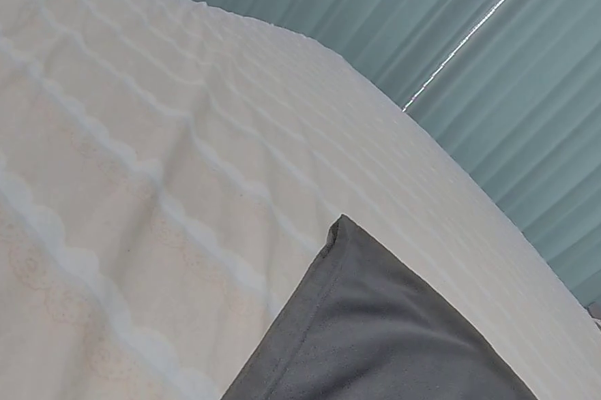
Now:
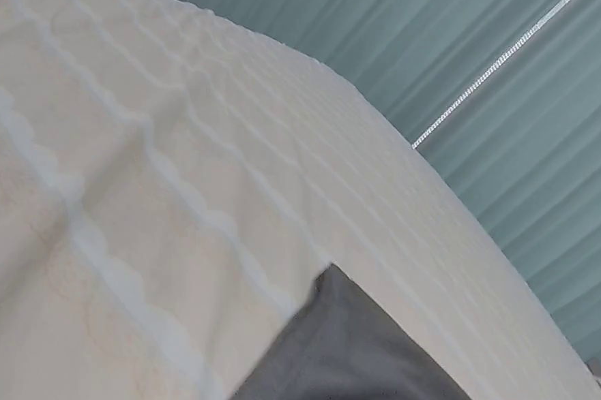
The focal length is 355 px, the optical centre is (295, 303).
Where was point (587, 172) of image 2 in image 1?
[575, 122]
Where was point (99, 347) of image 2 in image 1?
[197, 274]
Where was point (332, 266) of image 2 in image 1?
[343, 217]
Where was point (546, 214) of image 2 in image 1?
[538, 165]
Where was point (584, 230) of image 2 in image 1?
[576, 179]
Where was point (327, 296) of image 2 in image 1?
[342, 239]
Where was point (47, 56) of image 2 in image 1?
[93, 66]
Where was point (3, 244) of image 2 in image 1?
[118, 211]
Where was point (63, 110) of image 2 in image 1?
[124, 111]
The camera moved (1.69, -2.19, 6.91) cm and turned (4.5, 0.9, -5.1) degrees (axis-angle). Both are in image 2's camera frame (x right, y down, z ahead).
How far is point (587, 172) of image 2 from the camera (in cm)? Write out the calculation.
In image 1: (575, 122)
Lens distortion: too large to triangulate
Depth by eye ≈ 116.0 cm
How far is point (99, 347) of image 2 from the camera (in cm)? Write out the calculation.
In image 1: (197, 274)
Lens distortion: too large to triangulate
Depth by eye ≈ 12.1 cm
